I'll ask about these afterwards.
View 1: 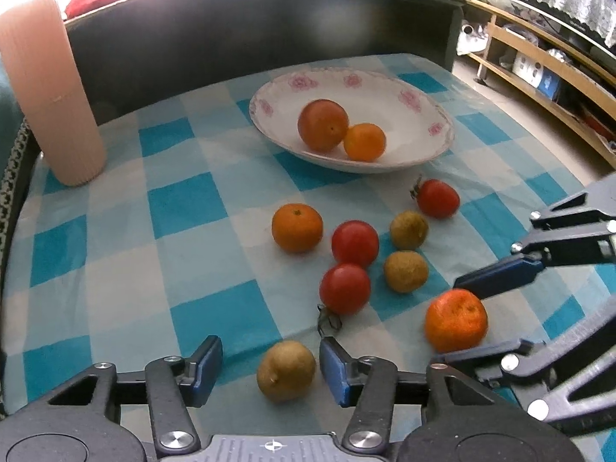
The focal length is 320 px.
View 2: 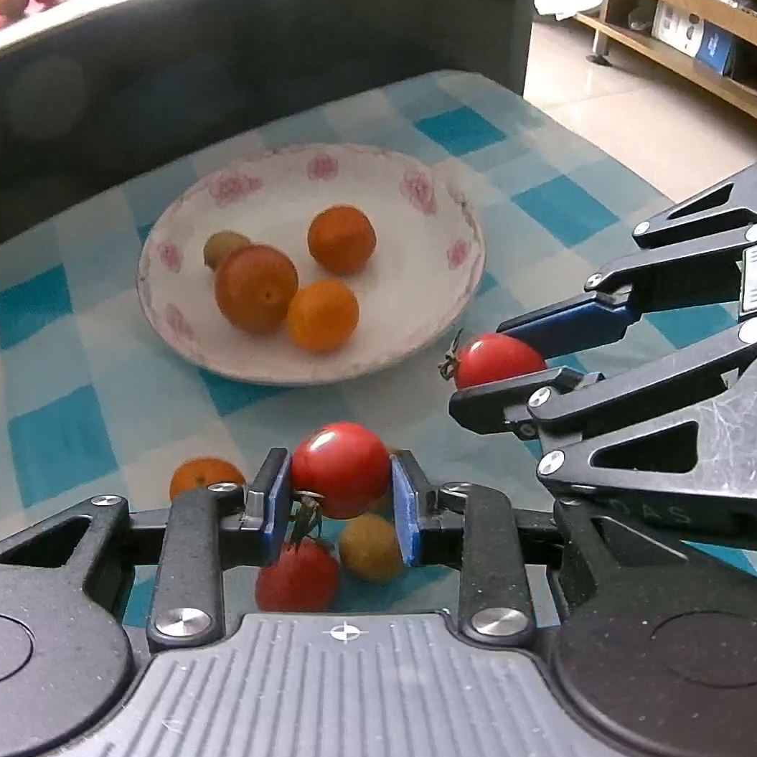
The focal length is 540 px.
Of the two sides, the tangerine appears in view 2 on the left.
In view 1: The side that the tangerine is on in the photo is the right.
